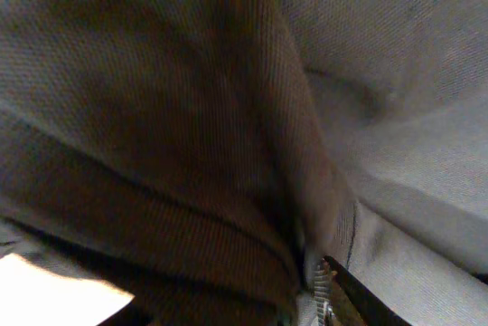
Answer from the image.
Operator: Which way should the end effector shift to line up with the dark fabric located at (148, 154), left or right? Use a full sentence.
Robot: To line up with the dark fabric located at (148, 154), the gripper must shift left.
